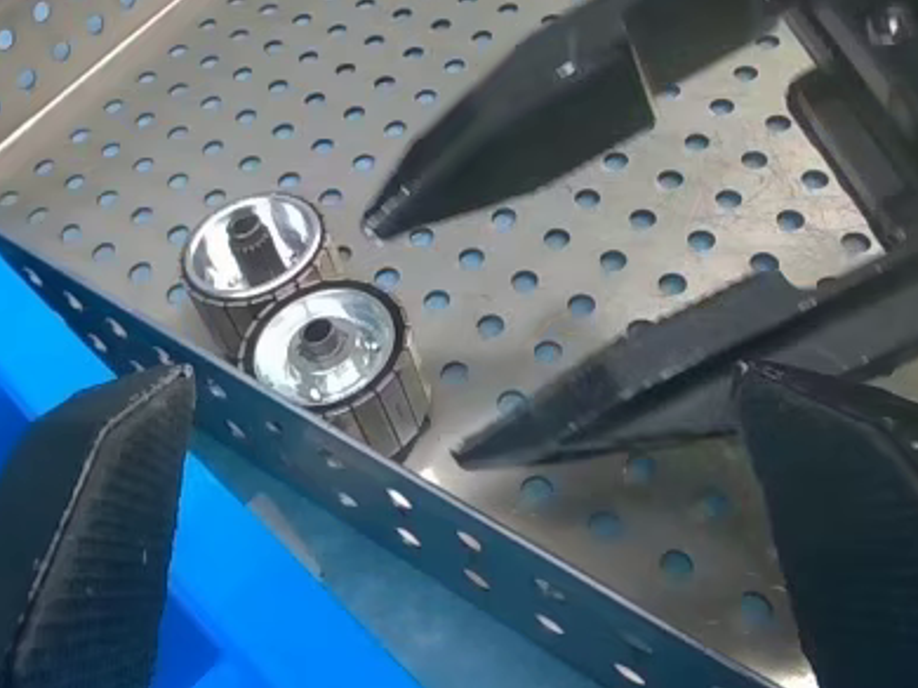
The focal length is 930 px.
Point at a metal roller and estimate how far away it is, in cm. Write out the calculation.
Location: (330, 345)
Edges: (270, 308), (428, 398)
Apparent size = √((428 - 270)² + (398 - 308)²) = 182 px
Actual size ≈ 3.7 cm
Distance from the camera = focal length × actual size / apparent size = 930 × 3.7 / 182 = 18.9 cm
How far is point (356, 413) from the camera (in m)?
0.17
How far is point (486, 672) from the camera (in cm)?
16.0
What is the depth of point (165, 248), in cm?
24.2
